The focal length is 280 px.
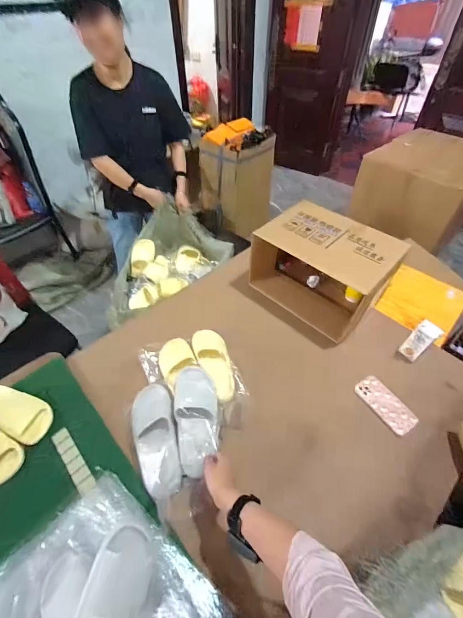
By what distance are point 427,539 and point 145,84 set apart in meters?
1.610

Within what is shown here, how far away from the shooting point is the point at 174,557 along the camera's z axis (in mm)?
560

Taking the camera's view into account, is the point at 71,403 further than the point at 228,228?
No

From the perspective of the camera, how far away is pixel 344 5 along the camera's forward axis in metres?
1.900

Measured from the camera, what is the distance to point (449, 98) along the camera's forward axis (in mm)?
1788

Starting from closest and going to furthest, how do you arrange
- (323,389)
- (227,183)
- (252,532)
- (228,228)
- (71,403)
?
1. (252,532)
2. (71,403)
3. (323,389)
4. (227,183)
5. (228,228)

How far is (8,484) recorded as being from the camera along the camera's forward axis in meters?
0.670

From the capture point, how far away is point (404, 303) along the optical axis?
3.289 feet

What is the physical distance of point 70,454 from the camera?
0.694 metres

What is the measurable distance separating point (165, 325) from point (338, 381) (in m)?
0.671

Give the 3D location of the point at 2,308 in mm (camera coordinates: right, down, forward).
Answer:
(-960, -3, 1190)

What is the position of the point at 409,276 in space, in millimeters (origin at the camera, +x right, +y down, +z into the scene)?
(665, -119, 1058)

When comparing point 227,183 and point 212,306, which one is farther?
point 227,183

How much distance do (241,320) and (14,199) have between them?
153.4 cm

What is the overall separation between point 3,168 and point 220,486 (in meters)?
1.961

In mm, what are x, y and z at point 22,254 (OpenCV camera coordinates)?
(-1298, -336, 1766)

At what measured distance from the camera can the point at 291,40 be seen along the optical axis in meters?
2.136

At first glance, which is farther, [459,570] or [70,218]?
[70,218]

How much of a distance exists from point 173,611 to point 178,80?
2.711m

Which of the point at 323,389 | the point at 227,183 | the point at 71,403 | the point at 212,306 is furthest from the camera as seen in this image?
the point at 227,183

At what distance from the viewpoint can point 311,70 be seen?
222.9 cm

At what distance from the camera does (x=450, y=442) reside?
2.265 feet

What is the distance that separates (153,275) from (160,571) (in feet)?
3.173
